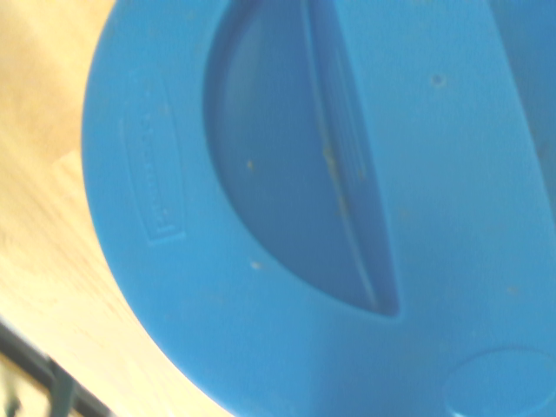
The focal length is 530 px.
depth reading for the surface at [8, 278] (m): 0.360
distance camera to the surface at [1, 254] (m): 0.352
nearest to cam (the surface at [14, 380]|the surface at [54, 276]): surface at [54, 276]
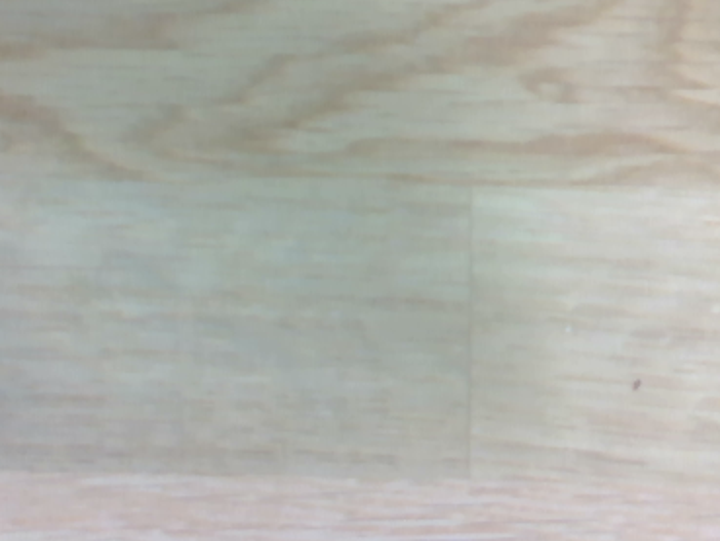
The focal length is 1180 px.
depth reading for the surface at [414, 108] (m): 0.208
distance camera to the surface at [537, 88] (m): 0.209
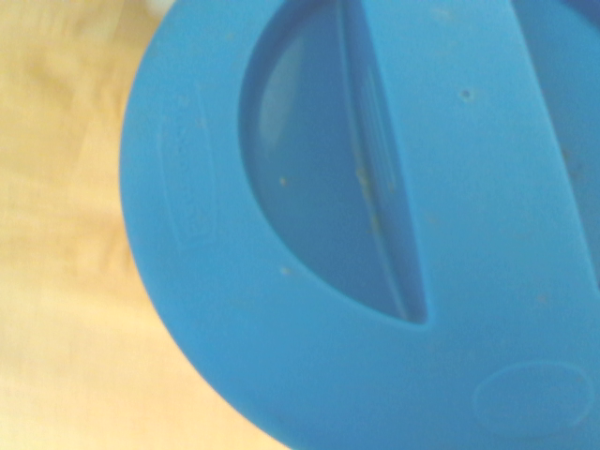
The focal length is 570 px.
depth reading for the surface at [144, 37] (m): 0.377
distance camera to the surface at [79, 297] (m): 0.365
